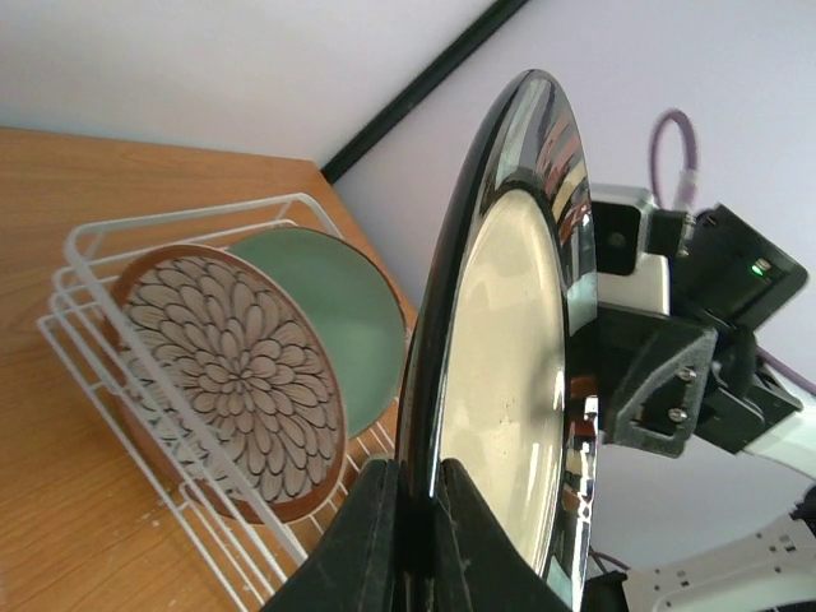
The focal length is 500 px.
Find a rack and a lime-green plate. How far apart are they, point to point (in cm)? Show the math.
Rack: at (250, 557), depth ≈ 40.4 cm
Lime-green plate: at (347, 298), depth ≈ 43.5 cm
Difference across the image ≈ 22.5 cm
Depth difference = 43.5 - 40.4 = 3.1 cm
Straight-line distance = sqrt(difference across the image^2 + depth difference^2) = sqrt(22.5^2 + 3.1^2) = 22.7 cm
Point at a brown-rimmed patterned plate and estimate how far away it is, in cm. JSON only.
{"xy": [231, 338], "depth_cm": 34.9}
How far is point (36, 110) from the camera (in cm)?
47.4
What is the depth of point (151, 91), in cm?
53.8
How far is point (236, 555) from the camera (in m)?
0.396
